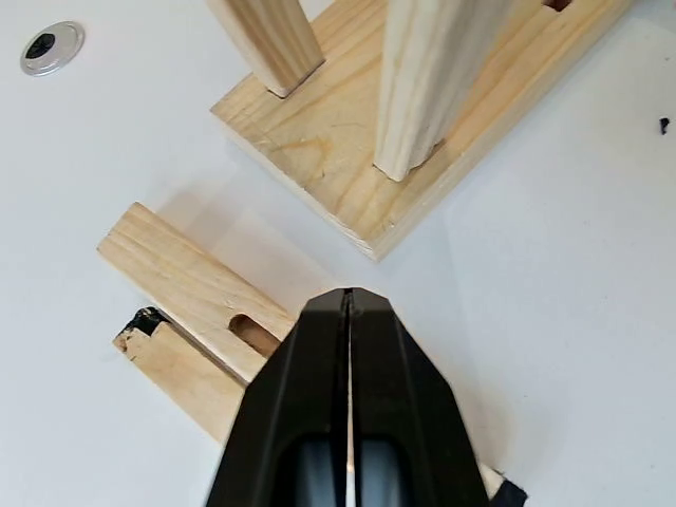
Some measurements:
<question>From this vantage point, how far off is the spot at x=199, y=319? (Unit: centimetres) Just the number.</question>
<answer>15.7</answer>
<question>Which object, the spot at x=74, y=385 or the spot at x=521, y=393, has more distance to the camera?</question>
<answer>spot at x=74, y=385</answer>
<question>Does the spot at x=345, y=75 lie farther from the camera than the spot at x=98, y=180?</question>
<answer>No.</answer>
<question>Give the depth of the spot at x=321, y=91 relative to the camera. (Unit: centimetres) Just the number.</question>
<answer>18.6</answer>
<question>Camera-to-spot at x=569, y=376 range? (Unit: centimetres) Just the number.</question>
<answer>14.8</answer>
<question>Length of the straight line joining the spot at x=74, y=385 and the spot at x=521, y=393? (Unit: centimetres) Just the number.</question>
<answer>23.4</answer>
